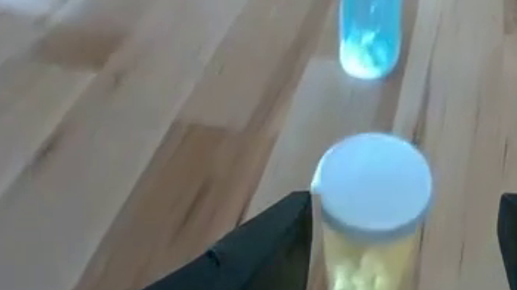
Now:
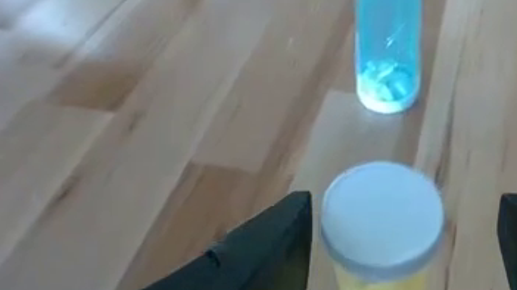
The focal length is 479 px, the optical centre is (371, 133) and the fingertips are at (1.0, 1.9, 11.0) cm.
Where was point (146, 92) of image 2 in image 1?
[129, 52]
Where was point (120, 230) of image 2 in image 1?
[105, 184]
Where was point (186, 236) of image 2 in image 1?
[172, 192]
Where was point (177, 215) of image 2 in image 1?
[162, 171]
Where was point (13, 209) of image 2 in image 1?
out of view
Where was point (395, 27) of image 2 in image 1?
out of view
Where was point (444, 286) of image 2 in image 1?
[419, 242]
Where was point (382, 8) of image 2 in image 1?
out of view
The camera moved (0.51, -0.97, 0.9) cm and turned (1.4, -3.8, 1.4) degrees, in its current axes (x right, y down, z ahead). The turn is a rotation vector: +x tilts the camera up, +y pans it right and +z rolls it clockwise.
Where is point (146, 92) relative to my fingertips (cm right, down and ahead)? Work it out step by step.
Match in image 1: (129, 52)
Lens distortion: small
Without the rotation = (129, 52) rotated by (-1.4, 3.8, -1.4) degrees = (167, 72)
Disparity in x = 167 - 146 = 21 px
Pixels from centre = 167 - 371 = -204 px
Depth = (focal length * move right - pixels from centre * move ahead) / disparity = (479 * 0.51 - (-204) * 0.9) / 21 = (244.29 - (-183.6)) / 21 = 427.89 / 21 = 20.4 cm
Right of the camera = (x - centre x) * depth / focal length = (146 - 371) * 20.4 / 479 = -9.6 cm
Down from the camera = (y - centre y) * depth / focal length = (92 - 133) * 20.4 / 479 = -1.7 cm
From the fingertips = (right, down, depth) - fingertips = (-9.6, -1.7, 20.4) - (1.0, 1.9, 11.0) = (-10.6, -3.6, 9.4) cm
Between the fingers? no
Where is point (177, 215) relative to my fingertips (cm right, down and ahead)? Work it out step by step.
Match in image 1: (162, 171)
Lens distortion: small
Without the rotation = (162, 171) rotated by (-1.4, 3.8, -1.4) degrees = (199, 186)
Disparity in y = 186 - 215 = -29 px
Pixels from centre = 186 - 133 = 53 px
Depth = (focal length * move down - pixels from centre * move ahead) / disparity = (479 * (-0.97) - 53 * 0.9) / (-29) = (-464.63 - 47.7) / (-29) = -512.33 / (-29) = 17.7 cm
Right of the camera = (x - centre x) * depth / focal length = (177 - 371) * 17.7 / 479 = -7.2 cm
Down from the camera = (y - centre y) * depth / focal length = (215 - 133) * 17.7 / 479 = 3.0 cm
From the fingertips = (right, down, depth) - fingertips = (-7.2, 3.0, 17.7) - (1.0, 1.9, 11.0) = (-8.2, 1.1, 6.7) cm
Between the fingers? no
